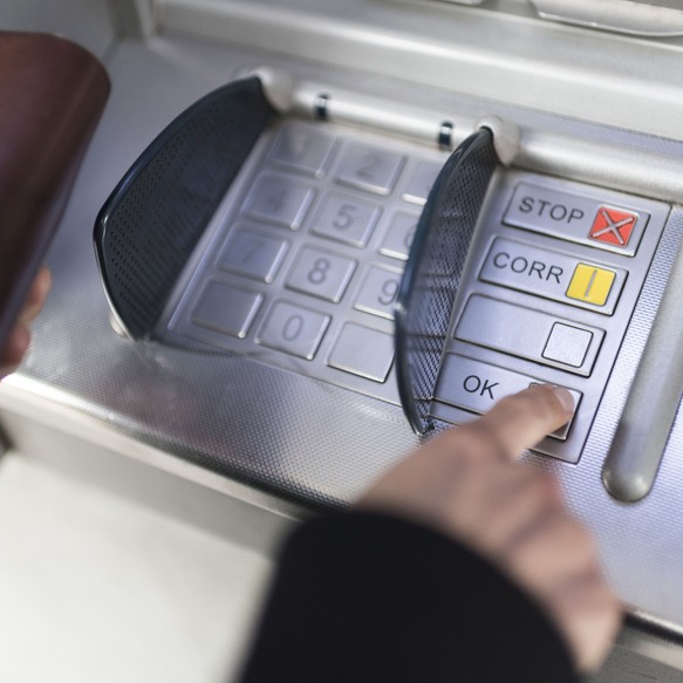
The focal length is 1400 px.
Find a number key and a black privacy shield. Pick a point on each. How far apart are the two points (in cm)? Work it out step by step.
Number key: at (293, 329), depth ≈ 41.4 cm
Black privacy shield: at (438, 271), depth ≈ 38.1 cm
Gap across the image ≈ 4.2 cm
Depth gap = 41.4 - 38.1 = 3.3 cm
Distance = √(gap across the image² + depth gap²) = √(4.2² + 3.3²) = 5.3 cm
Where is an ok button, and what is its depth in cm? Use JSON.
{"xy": [484, 386], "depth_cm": 39.5}
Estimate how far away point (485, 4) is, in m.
0.433
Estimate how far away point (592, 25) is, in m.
0.421
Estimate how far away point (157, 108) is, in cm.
46.1
